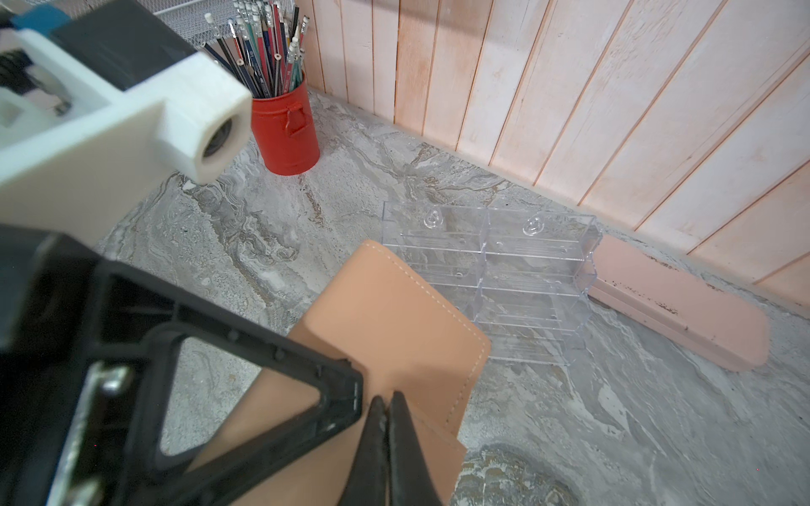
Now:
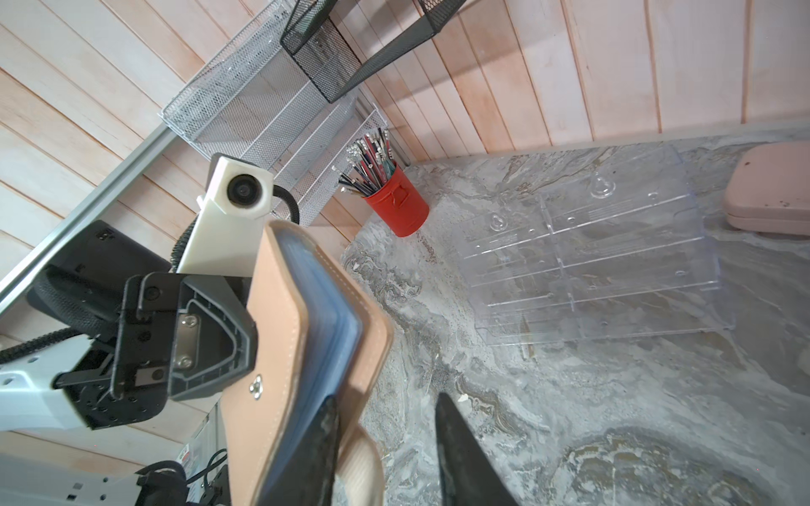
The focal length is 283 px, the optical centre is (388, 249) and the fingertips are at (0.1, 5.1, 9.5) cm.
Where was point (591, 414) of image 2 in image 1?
[471, 431]
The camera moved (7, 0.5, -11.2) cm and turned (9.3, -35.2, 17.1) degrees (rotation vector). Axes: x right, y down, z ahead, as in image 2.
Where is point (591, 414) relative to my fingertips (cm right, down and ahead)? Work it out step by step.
In image 1: (471, 431)
Lens distortion: small
Without the rotation = (471, 431) rotated by (-9.3, 35.2, -17.1) degrees = (938, 577)
Shift in x = 938 - 591 = 347 px
Pixels from centre = 938 - 388 = 550 px
Depth = (focal length * move right - pixels from centre * move ahead) / shift = (283 * 7 - 550 * (-11.2)) / 347 = (1981 - (-6160)) / 347 = 8141 / 347 = 23.5 cm
Right of the camera ~ 16.9 cm
Down from the camera ~ 12.8 cm
From the fingertips = (right, down, depth) - fingertips = (16.9, 12.8, 23.5) - (0.1, 5.1, 9.5) = (16.8, 7.7, 14.0) cm
Between the fingers? no
